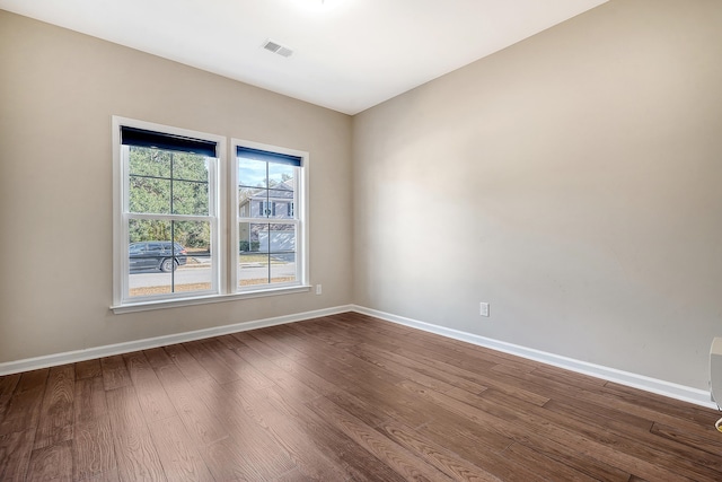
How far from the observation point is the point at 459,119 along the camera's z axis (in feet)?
11.1

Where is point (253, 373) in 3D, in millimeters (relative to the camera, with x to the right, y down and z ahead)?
(-838, 1026, 2584)

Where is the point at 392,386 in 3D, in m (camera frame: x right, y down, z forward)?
(0.22, 1.03, 2.36)

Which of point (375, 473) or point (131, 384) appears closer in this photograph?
point (375, 473)

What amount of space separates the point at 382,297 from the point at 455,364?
162cm

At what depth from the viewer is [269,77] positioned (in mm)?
3580

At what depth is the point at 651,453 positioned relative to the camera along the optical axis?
162 cm

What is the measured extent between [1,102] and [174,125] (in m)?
1.16

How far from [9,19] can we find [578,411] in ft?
16.0

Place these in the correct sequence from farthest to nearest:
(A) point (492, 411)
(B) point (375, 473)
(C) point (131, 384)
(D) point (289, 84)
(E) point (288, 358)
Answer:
1. (D) point (289, 84)
2. (E) point (288, 358)
3. (C) point (131, 384)
4. (A) point (492, 411)
5. (B) point (375, 473)

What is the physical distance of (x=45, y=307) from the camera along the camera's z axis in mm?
2676

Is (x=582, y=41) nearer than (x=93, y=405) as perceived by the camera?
No

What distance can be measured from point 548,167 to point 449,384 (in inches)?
75.6

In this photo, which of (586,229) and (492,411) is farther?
(586,229)

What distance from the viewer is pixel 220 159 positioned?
3.54 metres

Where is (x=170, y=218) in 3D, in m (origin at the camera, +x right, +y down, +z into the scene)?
(-1.87, -0.22, 3.27)

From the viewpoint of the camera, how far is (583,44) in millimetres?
2551

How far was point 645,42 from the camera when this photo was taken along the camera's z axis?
228 cm

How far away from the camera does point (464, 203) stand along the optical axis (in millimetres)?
3373

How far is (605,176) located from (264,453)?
2869mm

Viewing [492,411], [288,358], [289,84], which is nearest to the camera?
[492,411]

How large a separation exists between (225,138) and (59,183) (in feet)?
4.79

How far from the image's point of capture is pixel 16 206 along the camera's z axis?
2.56m
